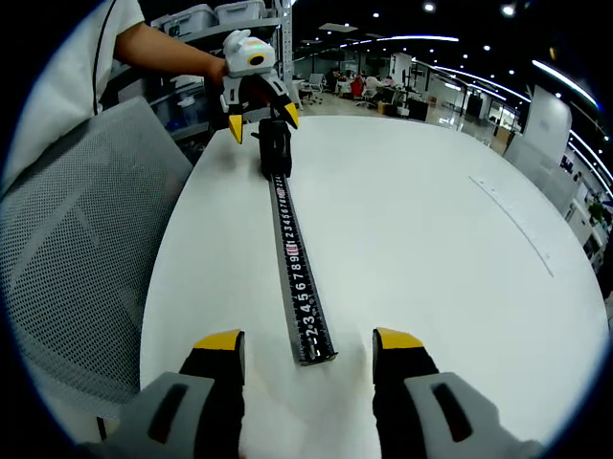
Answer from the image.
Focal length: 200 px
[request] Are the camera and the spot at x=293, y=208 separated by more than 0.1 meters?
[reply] Yes
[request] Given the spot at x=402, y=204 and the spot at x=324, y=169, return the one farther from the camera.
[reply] Depth comparison of the spot at x=402, y=204 and the spot at x=324, y=169: the farther is the spot at x=324, y=169.
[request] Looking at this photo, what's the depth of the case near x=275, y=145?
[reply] From where the picture was taken, the case near x=275, y=145 is about 0.258 meters away.
